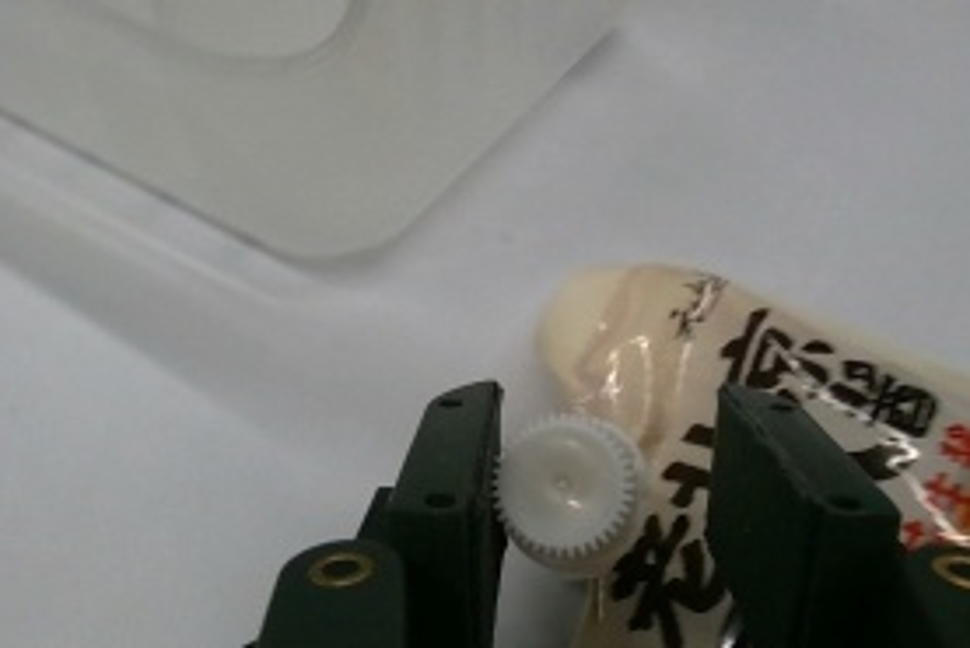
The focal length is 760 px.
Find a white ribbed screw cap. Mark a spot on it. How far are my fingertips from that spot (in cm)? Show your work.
Where the fingertips would meet: at (601, 464), depth ≈ 11.2 cm
White ribbed screw cap: at (565, 488), depth ≈ 9.5 cm
Ahead = object depth − fingertip depth = 9.5 − 11.2 = -1.7 cm
Right of the fingertips ≈ -0.6 cm
Down from the fingertips ≈ 0.2 cm
Total distance = √(ahead² + right² + down²) = √((-1.7)² + (-0.6)² + 0.2²) = 1.8 cm
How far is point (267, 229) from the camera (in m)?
0.151
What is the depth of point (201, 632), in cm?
12.0
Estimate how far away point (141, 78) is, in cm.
13.0
